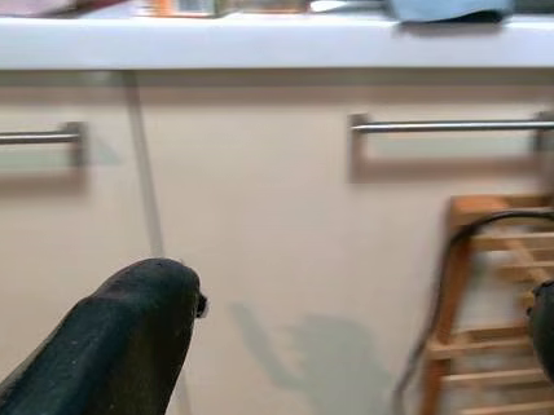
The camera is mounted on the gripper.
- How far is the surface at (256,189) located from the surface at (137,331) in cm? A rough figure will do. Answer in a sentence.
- My estimate is 41 cm.
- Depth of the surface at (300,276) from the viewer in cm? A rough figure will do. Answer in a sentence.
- It's about 53 cm away.
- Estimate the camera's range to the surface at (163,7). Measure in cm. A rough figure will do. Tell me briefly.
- Approximately 42 cm.
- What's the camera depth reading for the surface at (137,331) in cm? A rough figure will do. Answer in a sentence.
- That's 7 cm.
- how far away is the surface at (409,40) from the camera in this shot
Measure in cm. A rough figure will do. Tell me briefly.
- Around 41 cm.
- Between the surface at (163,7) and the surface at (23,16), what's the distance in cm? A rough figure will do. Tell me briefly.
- Straight line: 10 cm.
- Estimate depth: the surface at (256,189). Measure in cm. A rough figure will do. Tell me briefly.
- Approximately 48 cm.
